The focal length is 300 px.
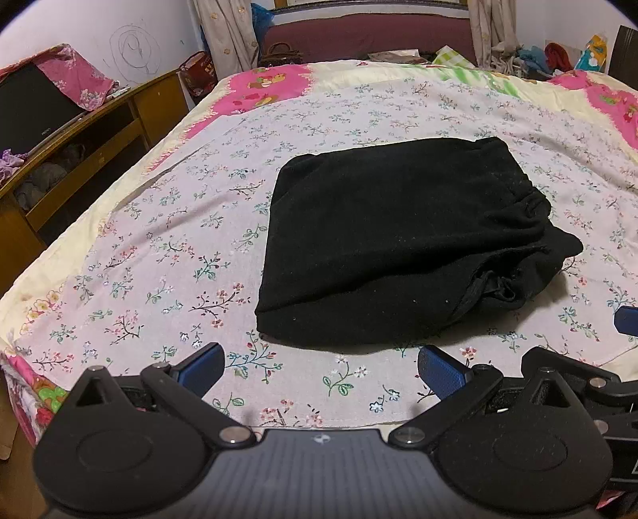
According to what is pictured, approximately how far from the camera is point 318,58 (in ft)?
5.581

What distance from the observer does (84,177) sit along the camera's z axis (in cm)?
71.2

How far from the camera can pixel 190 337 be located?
9.79 inches

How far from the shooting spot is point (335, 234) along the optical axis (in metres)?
0.257

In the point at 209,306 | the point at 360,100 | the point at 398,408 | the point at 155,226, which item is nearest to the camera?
the point at 398,408

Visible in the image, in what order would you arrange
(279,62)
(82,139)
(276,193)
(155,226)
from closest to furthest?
(276,193) < (155,226) < (82,139) < (279,62)

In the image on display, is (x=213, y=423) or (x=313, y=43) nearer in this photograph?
(x=213, y=423)

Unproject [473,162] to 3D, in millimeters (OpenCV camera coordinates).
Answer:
(173, -128, 286)

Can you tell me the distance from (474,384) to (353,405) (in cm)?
12.8

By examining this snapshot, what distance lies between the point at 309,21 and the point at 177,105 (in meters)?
1.281

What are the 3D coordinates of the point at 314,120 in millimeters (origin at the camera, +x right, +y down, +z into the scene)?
(-11, -319, 552)

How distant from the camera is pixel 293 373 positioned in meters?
0.215

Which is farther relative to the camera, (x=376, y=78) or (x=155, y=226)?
(x=376, y=78)

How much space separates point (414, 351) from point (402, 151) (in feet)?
0.711

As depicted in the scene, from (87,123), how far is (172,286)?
945 mm

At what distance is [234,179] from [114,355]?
11.94 inches

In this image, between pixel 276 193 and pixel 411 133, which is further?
pixel 411 133

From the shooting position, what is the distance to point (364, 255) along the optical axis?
226 millimetres

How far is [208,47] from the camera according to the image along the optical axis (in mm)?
1637

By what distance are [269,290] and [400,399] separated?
137 millimetres

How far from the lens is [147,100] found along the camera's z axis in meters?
0.929

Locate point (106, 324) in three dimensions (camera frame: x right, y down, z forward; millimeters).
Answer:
(-244, 55, 272)

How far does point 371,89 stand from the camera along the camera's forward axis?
2.126ft
